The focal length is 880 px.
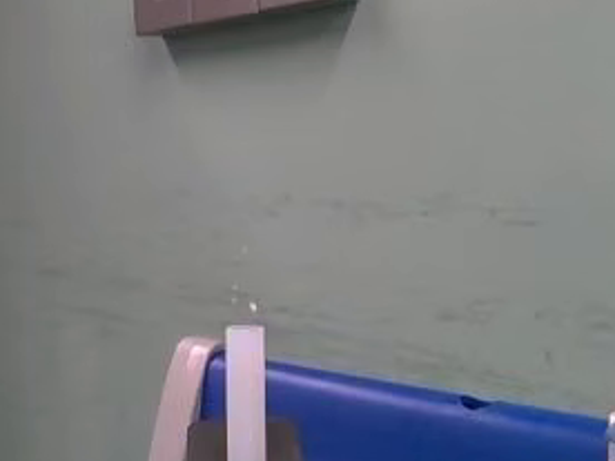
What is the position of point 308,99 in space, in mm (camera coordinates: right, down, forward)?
(0, -126, 836)

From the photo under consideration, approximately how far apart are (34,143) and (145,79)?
233 millimetres

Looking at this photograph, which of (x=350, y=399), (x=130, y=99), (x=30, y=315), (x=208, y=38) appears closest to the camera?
(x=350, y=399)

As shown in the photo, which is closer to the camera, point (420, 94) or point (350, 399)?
point (350, 399)

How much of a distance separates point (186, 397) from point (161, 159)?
59.1 cm

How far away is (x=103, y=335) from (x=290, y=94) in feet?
1.350

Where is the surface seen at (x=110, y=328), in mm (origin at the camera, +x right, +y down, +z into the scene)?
(-239, 118, 1056)

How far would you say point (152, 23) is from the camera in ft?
2.955

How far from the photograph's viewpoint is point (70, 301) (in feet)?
3.615

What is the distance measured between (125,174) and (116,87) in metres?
0.102

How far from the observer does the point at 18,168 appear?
1.137 meters

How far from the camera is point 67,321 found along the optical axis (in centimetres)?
110.6

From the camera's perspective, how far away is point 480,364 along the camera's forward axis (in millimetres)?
764

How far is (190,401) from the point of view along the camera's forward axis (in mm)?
405

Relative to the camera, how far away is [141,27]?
35.89 inches

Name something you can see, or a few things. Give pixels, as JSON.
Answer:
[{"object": "rod", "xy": [246, 442]}]

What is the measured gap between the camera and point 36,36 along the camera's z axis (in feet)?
3.548

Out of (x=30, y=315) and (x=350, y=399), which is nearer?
(x=350, y=399)
